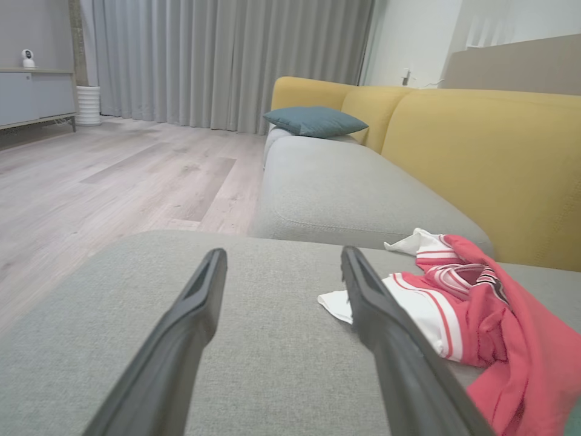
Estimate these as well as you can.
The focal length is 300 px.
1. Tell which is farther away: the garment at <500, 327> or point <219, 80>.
point <219, 80>
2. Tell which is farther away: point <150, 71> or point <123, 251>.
point <150, 71>
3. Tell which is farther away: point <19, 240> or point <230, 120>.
point <230, 120>
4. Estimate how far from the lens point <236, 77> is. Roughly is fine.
3.5 meters
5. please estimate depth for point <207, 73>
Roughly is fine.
3.4 meters
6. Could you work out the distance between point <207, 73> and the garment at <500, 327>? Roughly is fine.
3.8 meters
